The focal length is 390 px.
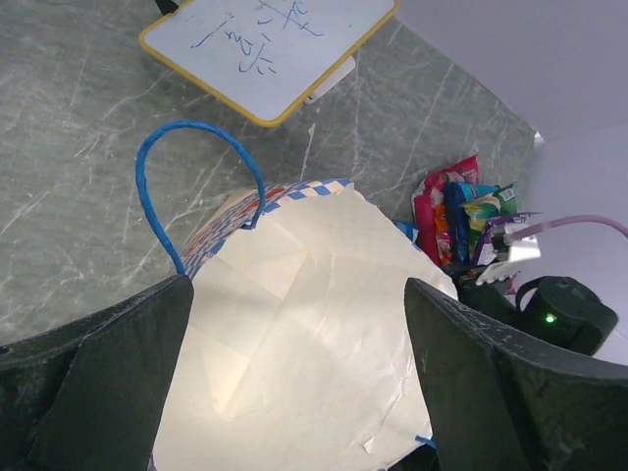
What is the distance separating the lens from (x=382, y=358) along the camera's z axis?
449 millimetres

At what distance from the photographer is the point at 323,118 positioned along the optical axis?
2.049 feet

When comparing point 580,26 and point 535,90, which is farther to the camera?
point 535,90

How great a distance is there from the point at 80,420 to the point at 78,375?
0.011 m

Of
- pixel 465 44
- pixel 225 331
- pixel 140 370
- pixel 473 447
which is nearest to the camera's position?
pixel 473 447

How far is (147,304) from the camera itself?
12.0 cm

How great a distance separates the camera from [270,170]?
574 millimetres

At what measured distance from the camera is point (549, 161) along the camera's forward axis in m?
0.955

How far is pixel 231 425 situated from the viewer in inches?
20.15

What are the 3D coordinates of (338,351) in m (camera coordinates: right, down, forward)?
(0.032, 0.146, 0.495)

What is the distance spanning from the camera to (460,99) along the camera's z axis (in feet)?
2.643

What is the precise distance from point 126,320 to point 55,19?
1.627 feet

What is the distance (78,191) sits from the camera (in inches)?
17.56

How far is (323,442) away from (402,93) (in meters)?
0.601

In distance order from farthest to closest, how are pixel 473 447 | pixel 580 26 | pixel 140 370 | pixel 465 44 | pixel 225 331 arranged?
pixel 465 44 → pixel 580 26 → pixel 225 331 → pixel 140 370 → pixel 473 447

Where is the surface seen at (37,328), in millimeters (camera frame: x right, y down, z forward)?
(-306, 100, 422)

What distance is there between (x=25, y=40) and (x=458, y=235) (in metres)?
0.662

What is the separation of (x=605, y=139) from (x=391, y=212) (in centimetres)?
57.4

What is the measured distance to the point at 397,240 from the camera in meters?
0.381

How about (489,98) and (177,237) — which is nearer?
(177,237)

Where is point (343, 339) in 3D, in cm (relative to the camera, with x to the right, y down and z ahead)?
(4.0, 13.0, 49.7)

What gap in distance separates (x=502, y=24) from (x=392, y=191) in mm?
356

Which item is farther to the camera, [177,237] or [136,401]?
[177,237]
